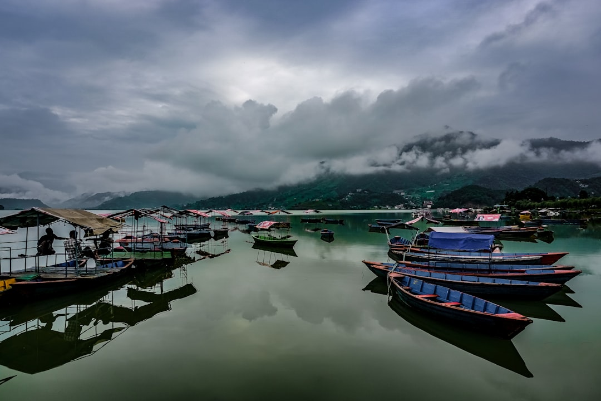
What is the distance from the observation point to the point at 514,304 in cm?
1490

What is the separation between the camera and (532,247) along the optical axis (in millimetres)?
35062

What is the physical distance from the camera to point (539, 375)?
880 centimetres

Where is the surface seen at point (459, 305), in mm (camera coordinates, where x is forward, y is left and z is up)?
(12234, -6386, -4216)

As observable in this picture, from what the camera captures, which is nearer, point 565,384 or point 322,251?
point 565,384

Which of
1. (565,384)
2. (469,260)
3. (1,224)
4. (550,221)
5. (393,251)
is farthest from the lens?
(550,221)

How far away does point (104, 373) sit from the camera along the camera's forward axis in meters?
9.03

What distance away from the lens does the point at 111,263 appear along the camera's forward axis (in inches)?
835

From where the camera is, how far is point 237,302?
15281 millimetres

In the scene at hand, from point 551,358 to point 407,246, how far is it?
785 inches

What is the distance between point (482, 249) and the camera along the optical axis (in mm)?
19859

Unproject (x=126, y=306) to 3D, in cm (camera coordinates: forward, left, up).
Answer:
(1527, 875, -529)

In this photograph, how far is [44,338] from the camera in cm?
1145

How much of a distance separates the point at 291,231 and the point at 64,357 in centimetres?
4914

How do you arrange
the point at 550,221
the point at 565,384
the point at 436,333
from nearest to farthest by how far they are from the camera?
1. the point at 565,384
2. the point at 436,333
3. the point at 550,221

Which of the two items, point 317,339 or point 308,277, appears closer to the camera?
point 317,339

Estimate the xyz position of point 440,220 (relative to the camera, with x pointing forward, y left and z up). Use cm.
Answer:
(7738, -3558, -502)

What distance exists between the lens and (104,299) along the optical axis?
53.9 feet

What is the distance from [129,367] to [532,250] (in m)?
37.7

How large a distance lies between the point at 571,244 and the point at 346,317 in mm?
36199

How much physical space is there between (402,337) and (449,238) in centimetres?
1216

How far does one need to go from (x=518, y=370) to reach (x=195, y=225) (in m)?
54.3

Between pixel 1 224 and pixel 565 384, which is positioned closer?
pixel 565 384
